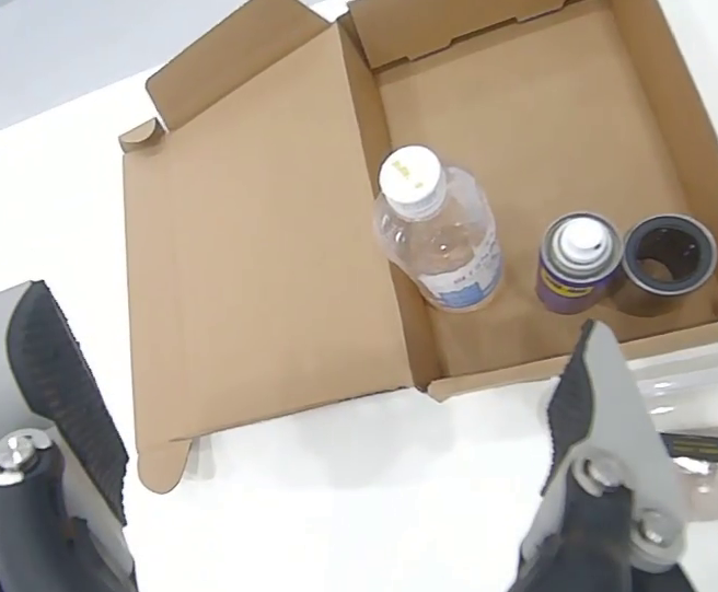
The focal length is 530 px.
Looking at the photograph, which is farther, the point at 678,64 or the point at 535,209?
the point at 535,209

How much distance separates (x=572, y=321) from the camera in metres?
0.388

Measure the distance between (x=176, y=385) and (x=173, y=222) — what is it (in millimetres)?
155

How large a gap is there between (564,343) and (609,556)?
1.084 ft

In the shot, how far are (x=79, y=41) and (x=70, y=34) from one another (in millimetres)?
67

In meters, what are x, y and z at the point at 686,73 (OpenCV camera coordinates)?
(0.212, -0.144, 0.340)

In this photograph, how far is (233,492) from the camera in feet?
1.438

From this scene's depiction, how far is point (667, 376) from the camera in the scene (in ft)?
1.183

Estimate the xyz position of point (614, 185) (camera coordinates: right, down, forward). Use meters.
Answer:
(0.193, -0.083, 0.400)

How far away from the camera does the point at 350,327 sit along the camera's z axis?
377 millimetres

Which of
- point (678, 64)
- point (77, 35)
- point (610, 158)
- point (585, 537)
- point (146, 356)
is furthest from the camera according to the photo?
point (77, 35)

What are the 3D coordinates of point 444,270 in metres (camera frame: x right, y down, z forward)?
(0.050, -0.015, 0.308)

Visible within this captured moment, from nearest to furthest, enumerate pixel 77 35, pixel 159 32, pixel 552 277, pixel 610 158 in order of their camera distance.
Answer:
1. pixel 552 277
2. pixel 610 158
3. pixel 159 32
4. pixel 77 35

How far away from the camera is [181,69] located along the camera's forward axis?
0.465 metres

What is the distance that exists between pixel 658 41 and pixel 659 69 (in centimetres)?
1.9

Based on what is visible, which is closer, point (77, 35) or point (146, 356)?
point (146, 356)

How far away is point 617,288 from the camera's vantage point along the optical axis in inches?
13.76

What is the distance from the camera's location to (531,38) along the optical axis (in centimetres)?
44.6

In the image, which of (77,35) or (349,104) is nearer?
(349,104)

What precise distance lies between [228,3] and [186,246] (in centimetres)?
152.1

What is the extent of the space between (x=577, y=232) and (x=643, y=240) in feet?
0.210

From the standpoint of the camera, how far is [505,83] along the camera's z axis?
0.445m

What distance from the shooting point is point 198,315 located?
457 mm
